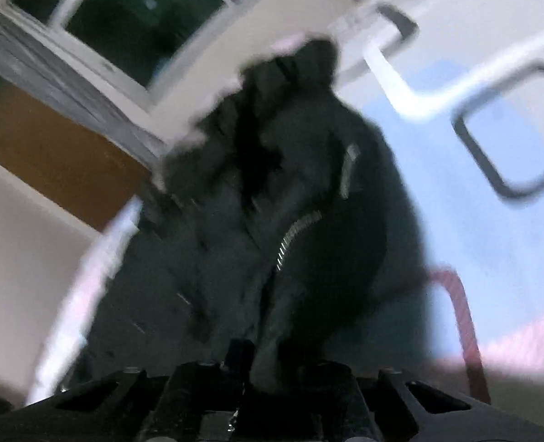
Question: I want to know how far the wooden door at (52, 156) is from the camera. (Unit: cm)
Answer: 213.4 cm

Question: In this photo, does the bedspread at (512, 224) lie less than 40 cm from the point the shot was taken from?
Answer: Yes

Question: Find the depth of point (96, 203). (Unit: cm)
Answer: 244.2 cm

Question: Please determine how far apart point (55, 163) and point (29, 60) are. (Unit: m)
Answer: 0.856 m

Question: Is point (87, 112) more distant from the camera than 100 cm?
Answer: Yes

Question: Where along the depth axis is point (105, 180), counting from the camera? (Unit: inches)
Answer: 90.9 in

